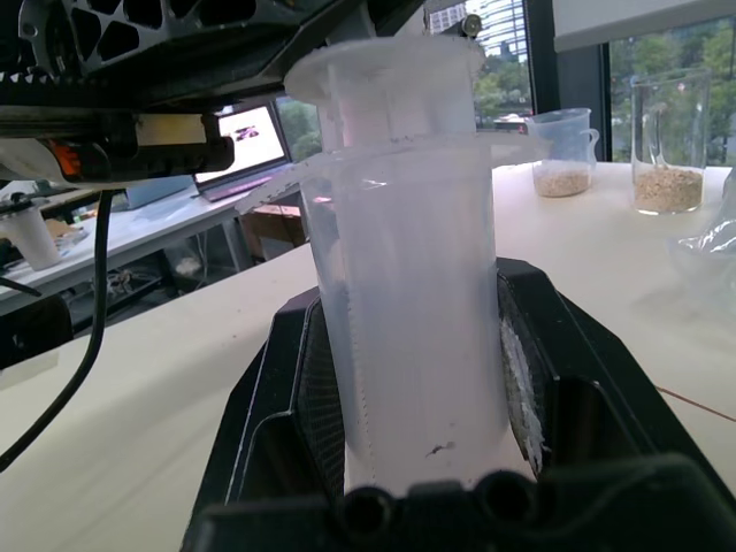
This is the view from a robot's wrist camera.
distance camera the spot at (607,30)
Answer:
30.3 in
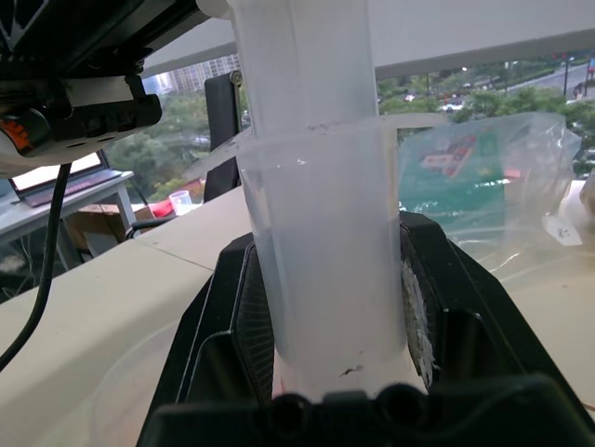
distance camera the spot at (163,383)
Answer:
2.3 in
